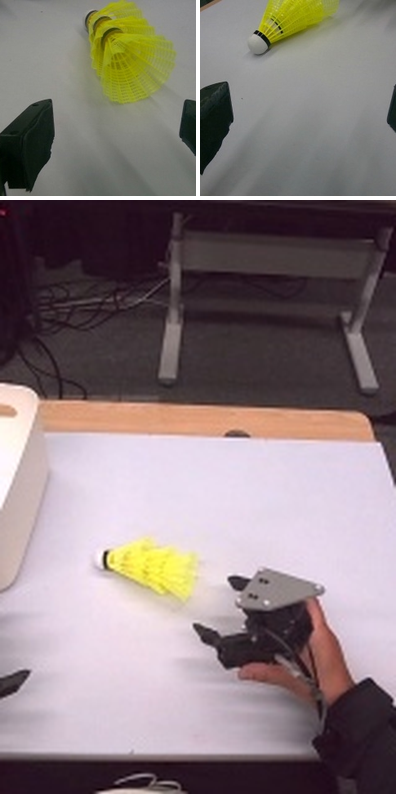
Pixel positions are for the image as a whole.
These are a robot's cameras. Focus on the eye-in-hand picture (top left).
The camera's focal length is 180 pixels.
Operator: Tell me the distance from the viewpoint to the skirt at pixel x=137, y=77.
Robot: 7 in
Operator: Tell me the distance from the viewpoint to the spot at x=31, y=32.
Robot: 9 in
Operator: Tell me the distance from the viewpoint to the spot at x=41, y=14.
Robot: 10 in
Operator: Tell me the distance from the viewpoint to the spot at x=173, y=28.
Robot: 10 in
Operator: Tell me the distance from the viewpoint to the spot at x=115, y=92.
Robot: 7 in
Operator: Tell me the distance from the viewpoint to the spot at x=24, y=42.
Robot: 8 in
